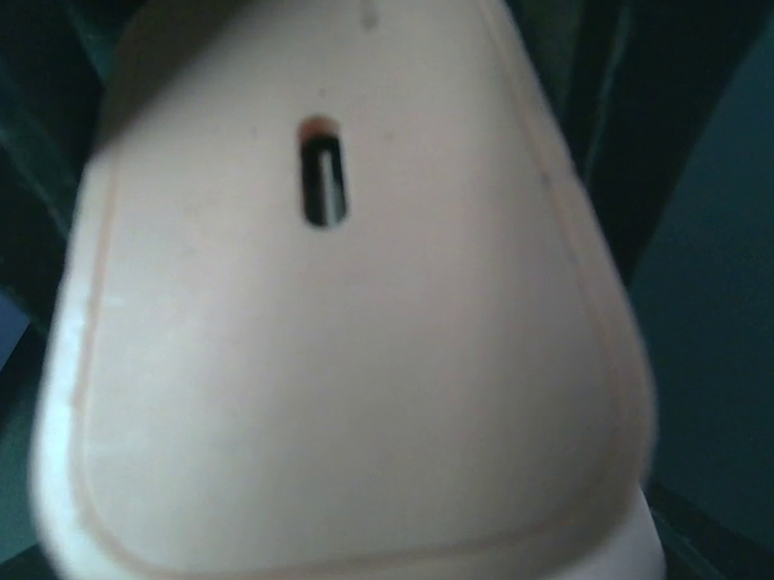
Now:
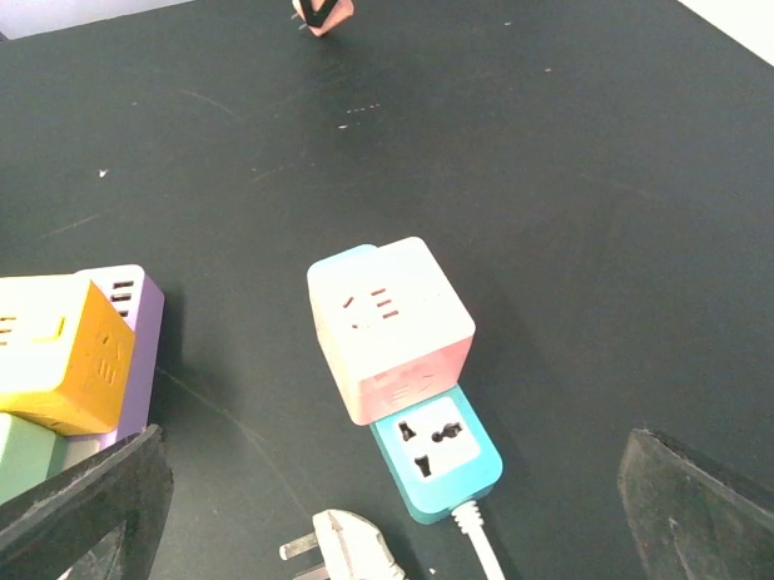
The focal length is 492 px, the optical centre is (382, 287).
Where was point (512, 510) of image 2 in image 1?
out of view
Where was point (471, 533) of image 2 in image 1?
out of view
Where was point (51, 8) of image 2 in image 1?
out of view
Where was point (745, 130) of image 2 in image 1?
out of view
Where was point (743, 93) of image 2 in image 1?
out of view
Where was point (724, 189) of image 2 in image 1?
out of view
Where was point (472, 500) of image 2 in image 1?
out of view
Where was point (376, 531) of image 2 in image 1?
out of view
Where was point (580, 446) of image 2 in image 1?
out of view
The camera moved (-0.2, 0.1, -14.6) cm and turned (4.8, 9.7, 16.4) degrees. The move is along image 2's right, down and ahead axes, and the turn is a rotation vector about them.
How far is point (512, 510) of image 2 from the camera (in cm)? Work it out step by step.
Match in image 1: out of view, so can't triangulate
Depth by eye ≈ 25.1 cm
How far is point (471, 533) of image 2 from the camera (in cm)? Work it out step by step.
Match in image 1: out of view, so can't triangulate
Depth by eye ≈ 23.4 cm
